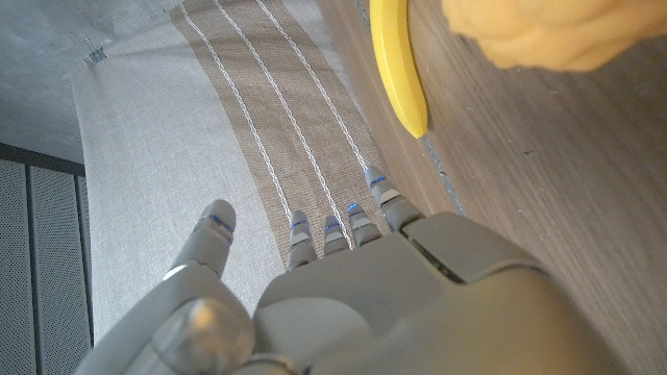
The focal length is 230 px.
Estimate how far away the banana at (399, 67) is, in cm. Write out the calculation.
Real span ≈ 3.4 cm
Edges: (380, 71), (413, 65)
Apparent span = √((413 − 380)² + (71 − 65)²) = 34 px
Distance = focal length × real span ÷ apparent span = 230 × 3.4 ÷ 34 = 23.0 cm
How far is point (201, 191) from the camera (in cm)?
61.4
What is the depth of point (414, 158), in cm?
35.5
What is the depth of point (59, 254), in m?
1.099
